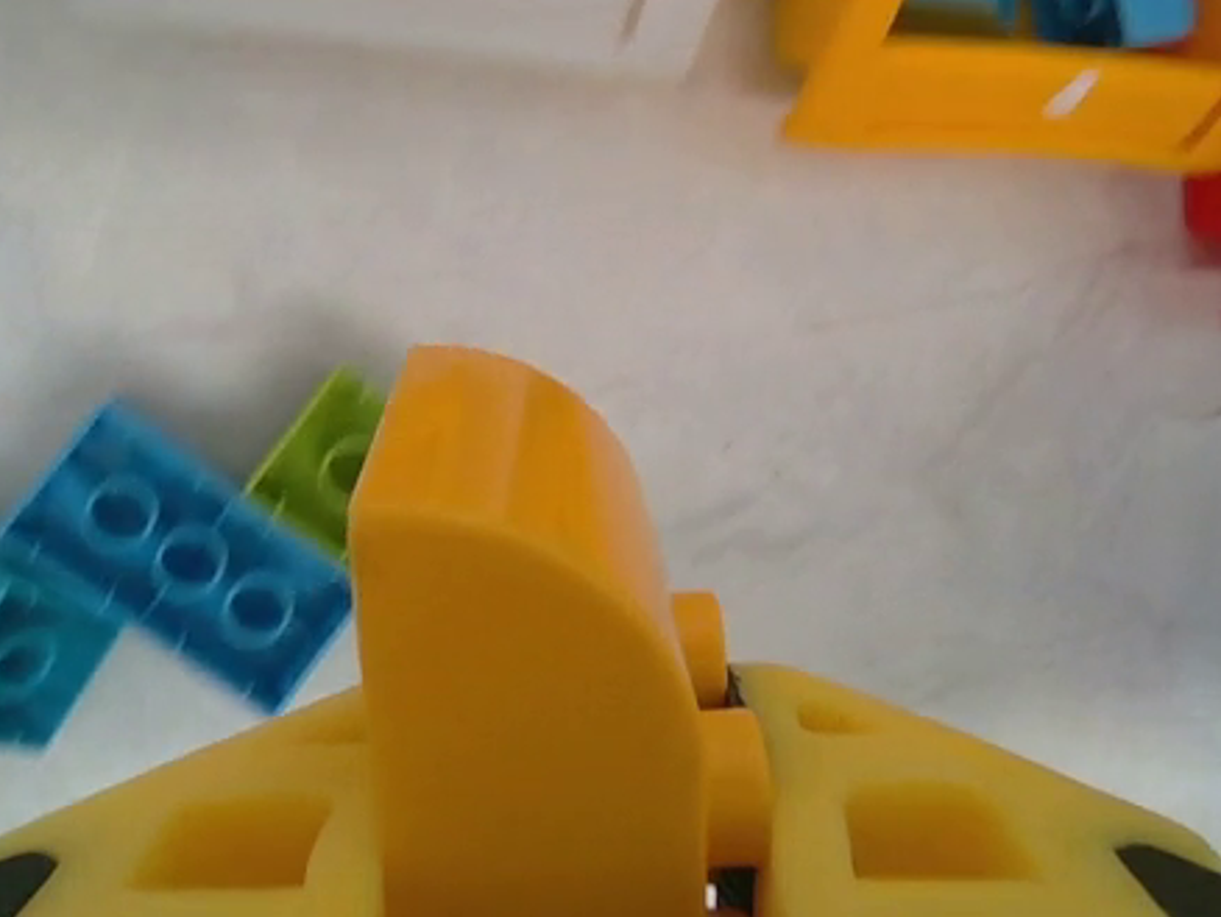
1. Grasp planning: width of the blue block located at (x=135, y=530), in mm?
30 mm
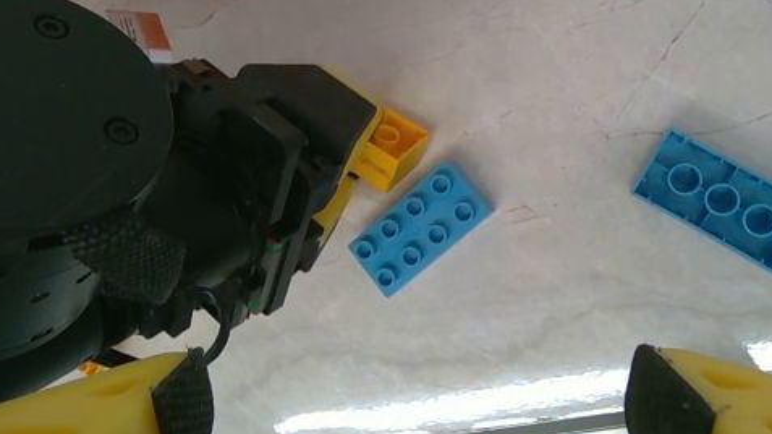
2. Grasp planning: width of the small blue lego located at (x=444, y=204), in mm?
30 mm
